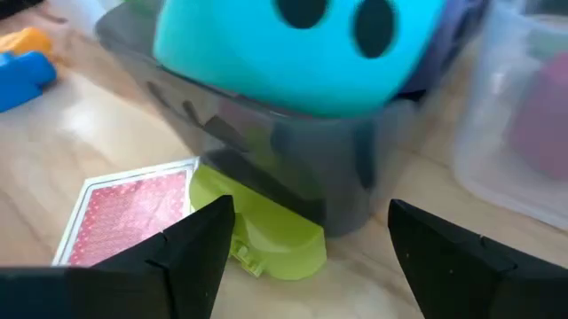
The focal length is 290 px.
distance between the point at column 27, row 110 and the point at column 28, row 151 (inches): 1.9
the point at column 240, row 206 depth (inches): 4.5
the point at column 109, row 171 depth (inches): 6.4
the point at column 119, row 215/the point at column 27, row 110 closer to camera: point at column 119, row 215
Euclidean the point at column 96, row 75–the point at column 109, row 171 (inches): 4.3
